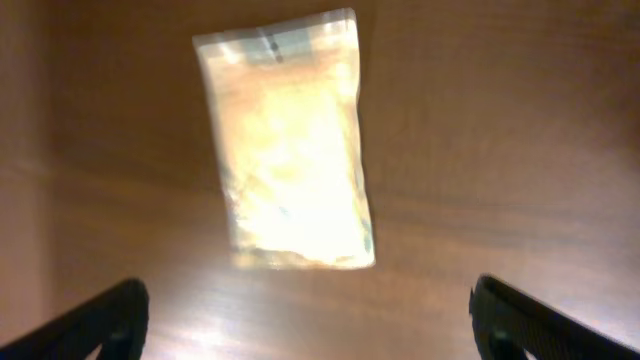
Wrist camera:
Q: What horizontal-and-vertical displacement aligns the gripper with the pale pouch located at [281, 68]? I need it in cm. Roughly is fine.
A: 4 centimeters to the left, 3 centimeters up
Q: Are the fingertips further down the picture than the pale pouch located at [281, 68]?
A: yes
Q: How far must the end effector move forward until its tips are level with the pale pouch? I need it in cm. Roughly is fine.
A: approximately 24 centimeters
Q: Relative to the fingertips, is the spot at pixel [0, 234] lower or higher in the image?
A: higher
